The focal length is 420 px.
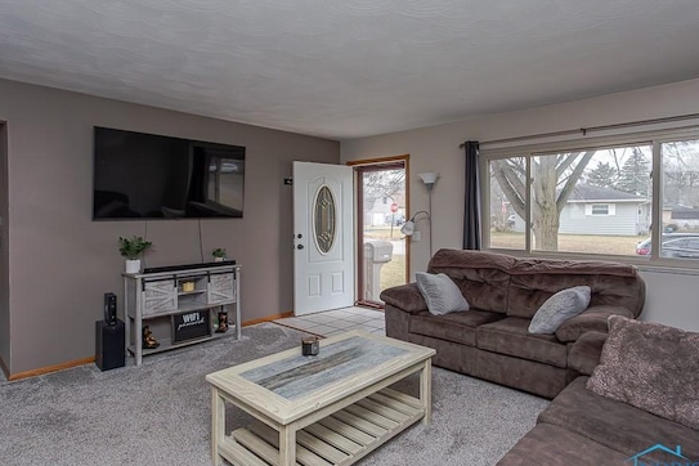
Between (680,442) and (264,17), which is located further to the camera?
(264,17)

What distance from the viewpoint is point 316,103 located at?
4045 millimetres

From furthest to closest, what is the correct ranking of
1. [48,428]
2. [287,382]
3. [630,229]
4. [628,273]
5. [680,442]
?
[630,229] > [628,273] > [48,428] > [287,382] > [680,442]

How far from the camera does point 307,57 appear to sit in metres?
2.86

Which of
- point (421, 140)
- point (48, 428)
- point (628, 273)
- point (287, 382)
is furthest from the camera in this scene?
point (421, 140)

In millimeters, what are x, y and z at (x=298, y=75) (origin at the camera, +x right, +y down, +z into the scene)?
(-393, -1208, 3234)

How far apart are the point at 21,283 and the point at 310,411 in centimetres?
297

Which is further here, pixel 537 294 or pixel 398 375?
pixel 537 294

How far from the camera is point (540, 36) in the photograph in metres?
2.52

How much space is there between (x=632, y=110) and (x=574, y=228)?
116 centimetres

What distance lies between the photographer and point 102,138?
3.80m

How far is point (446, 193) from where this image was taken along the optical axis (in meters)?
4.98

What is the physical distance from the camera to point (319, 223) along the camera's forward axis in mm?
5641

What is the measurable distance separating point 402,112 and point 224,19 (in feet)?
7.96

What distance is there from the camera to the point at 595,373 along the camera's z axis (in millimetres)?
2090

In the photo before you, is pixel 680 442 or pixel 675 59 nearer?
pixel 680 442

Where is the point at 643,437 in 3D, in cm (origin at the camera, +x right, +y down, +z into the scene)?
(114, 79, 162)

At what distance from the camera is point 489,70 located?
10.2 feet

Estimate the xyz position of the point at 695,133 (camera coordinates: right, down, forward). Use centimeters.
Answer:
(278, -80, 332)

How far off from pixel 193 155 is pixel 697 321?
4803 mm

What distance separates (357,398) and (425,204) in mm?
3440

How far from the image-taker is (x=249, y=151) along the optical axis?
501cm

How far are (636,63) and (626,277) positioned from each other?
157 centimetres
